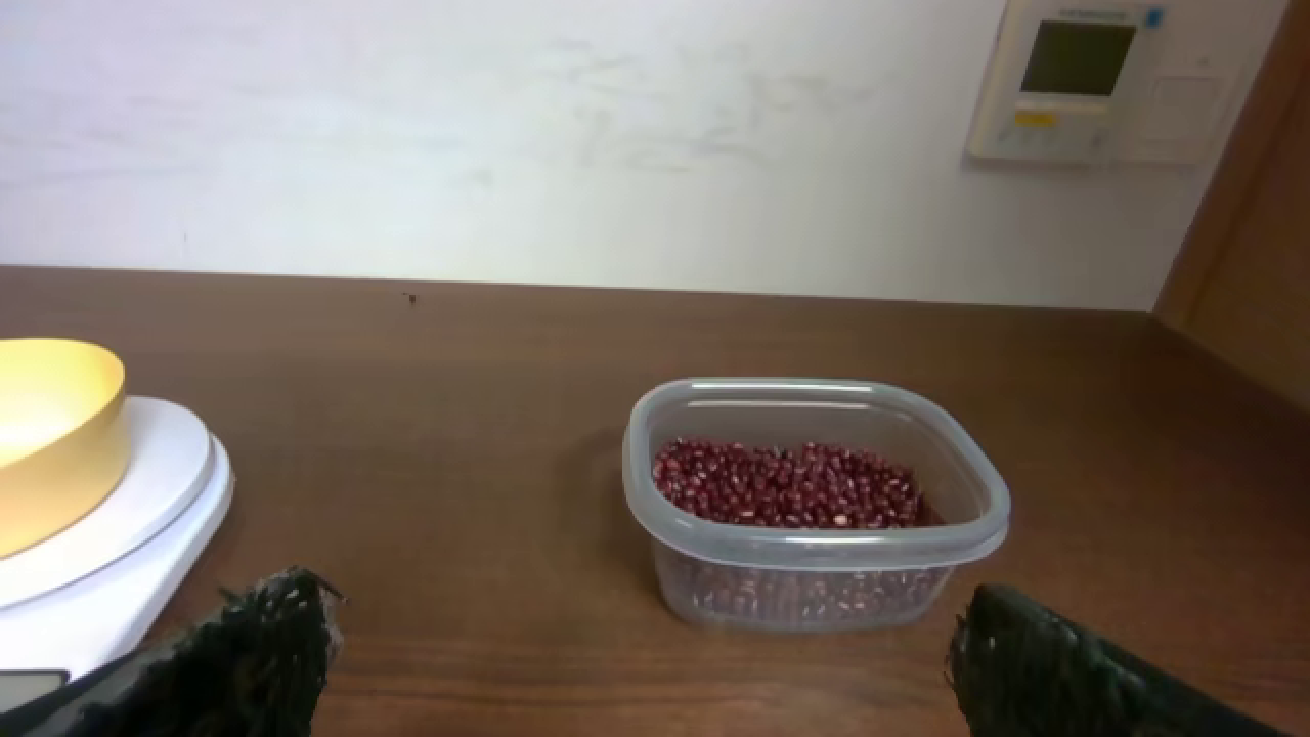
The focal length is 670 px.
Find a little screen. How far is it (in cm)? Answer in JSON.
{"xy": [1075, 72], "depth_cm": 54.5}
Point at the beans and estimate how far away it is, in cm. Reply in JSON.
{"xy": [789, 486], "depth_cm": 31.5}
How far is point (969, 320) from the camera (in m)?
0.619
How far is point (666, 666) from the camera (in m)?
0.280
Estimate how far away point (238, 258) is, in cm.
59.6
